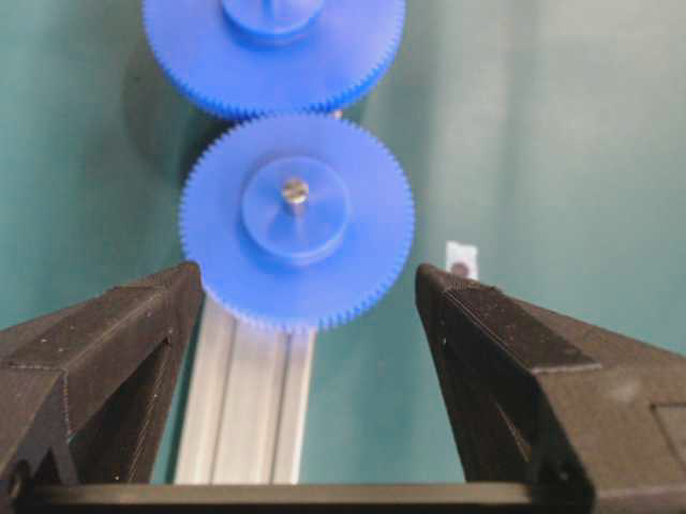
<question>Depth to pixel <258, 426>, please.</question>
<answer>The depth is 35.9 centimetres.</answer>
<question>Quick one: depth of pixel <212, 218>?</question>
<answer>Somewhere near 35.6 centimetres.</answer>
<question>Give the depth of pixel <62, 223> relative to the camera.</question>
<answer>Somewhere near 41.2 centimetres.</answer>
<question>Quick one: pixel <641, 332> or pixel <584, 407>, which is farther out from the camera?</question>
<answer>My answer is pixel <641, 332>.</answer>
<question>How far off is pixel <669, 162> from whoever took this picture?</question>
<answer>About 43.1 centimetres from the camera.</answer>
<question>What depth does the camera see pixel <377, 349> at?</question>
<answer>Around 39.0 centimetres.</answer>
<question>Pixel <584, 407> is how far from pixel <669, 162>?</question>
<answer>About 39.3 centimetres.</answer>
